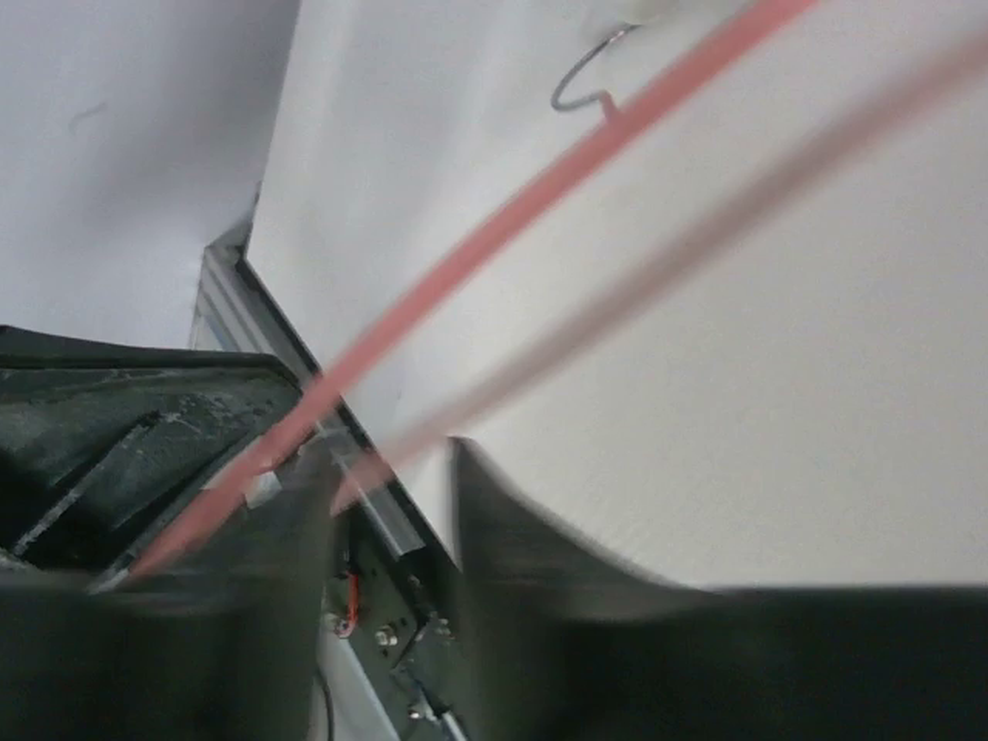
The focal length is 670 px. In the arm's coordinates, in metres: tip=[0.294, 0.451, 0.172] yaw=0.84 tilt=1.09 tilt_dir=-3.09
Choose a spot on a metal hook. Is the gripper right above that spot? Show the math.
Metal hook: pixel (624, 30)
Where the gripper would land: (748, 362)
Gap right in the picture ≈ -0.062 m
Gap up in the picture ≈ 0.126 m
Picture right, in the arm's axes = (cos(yaw), sin(yaw)) = (cos(0.84), sin(0.84)) = (0.667, 0.745)
Picture up, in the arm's axes = (-sin(yaw), cos(yaw)) = (-0.745, 0.667)
Move = gap right × picture right + gap up × picture up = -0.062 × (0.667, 0.745) + 0.126 × (-0.745, 0.667) = (-0.135, 0.038) m
Goal = tip + move = (0.294, 0.451) + (-0.135, 0.038) = (0.159, 0.489) m
Length of the move = √((-0.135)² + 0.038²) = 0.140 m
Lined up (within 0.02 m)? 0.140 ≥ 0.02, so no
